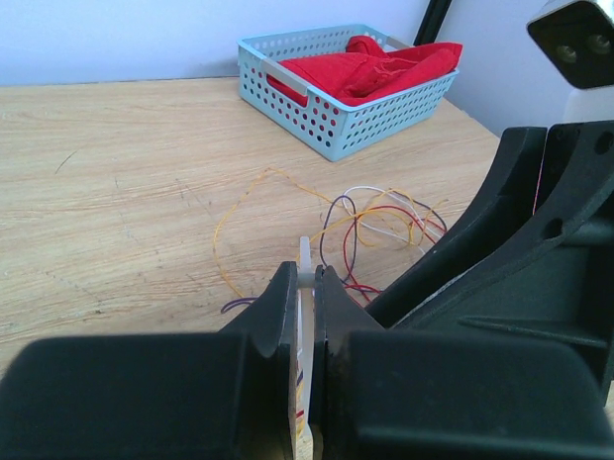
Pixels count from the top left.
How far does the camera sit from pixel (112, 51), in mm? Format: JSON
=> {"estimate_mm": 538}
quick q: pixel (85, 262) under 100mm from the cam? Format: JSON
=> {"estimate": false}
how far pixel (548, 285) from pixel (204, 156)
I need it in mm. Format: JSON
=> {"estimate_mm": 393}
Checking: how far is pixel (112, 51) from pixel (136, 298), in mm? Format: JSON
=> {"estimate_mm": 407}
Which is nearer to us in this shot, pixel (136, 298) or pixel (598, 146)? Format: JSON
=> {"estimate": "pixel (598, 146)"}
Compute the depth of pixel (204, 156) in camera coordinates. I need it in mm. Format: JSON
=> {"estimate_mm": 455}
